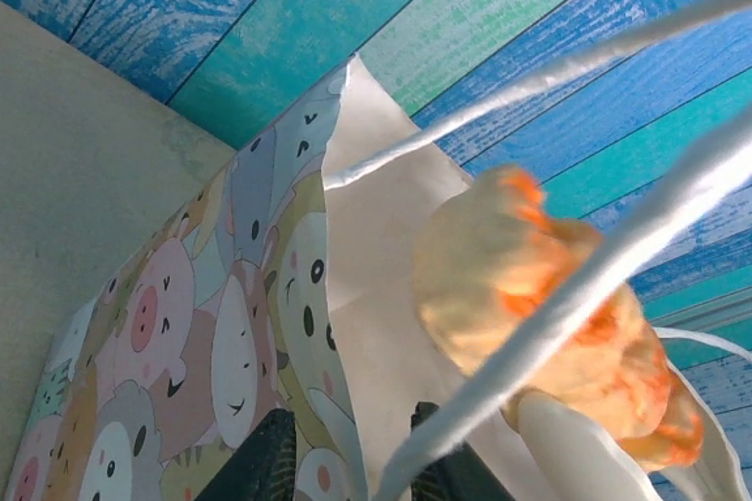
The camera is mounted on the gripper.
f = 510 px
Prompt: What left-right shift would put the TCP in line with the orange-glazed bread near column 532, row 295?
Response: Right 4.4 centimetres.

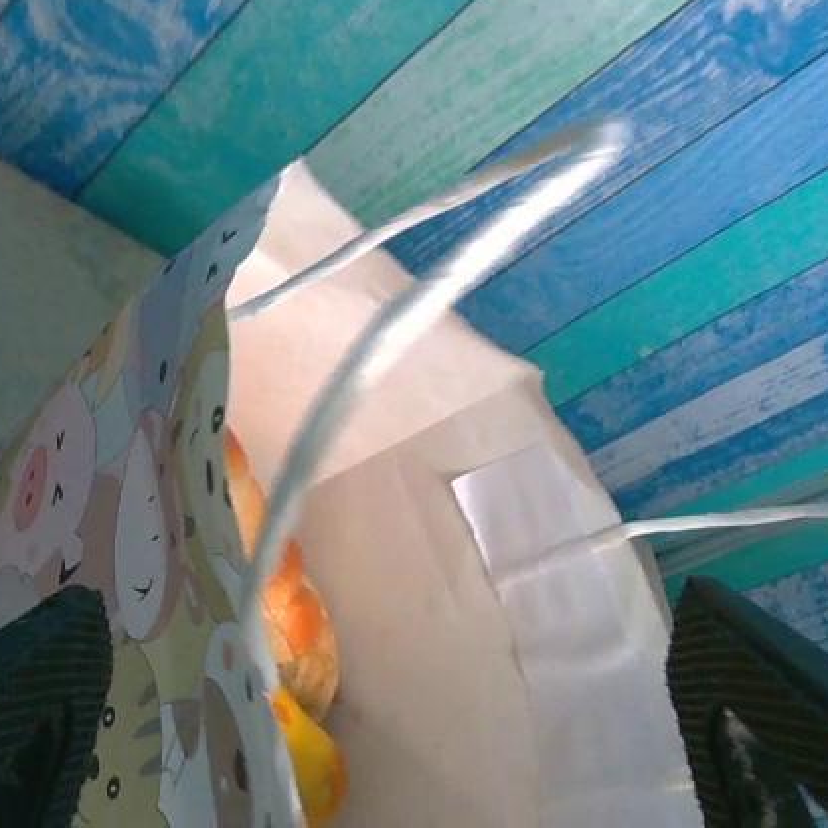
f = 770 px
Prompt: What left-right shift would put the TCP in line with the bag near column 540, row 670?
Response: Right 4.8 centimetres.

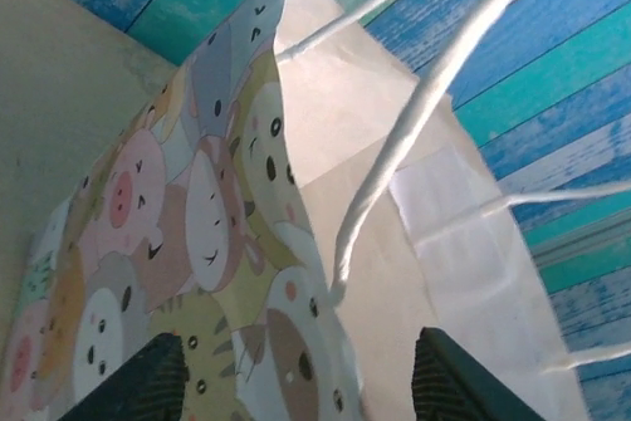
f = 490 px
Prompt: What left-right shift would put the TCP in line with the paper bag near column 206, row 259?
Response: Left 3.1 centimetres.

